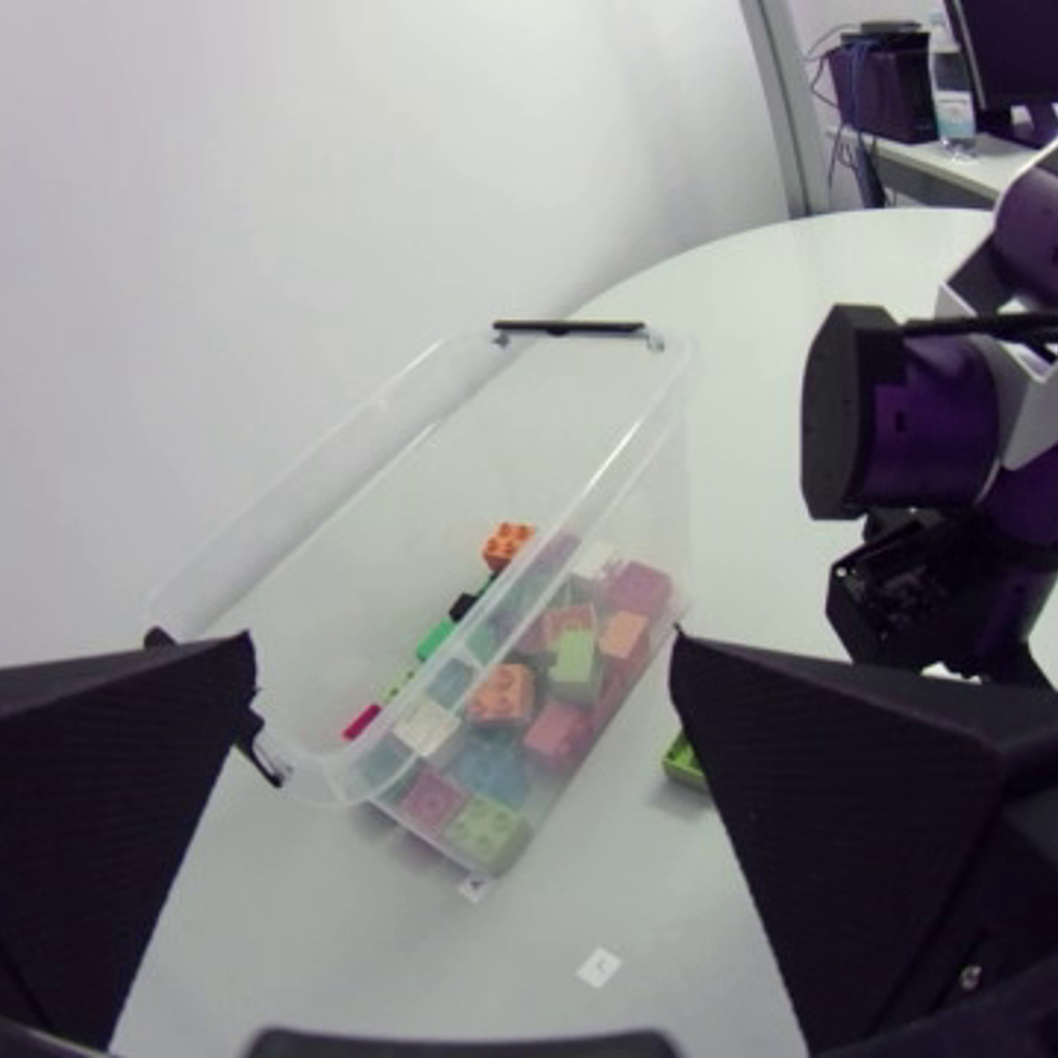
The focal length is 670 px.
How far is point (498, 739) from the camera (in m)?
0.273
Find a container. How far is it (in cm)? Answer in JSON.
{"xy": [451, 665], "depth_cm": 21.7}
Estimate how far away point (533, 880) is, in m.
0.304
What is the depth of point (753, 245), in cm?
82.9
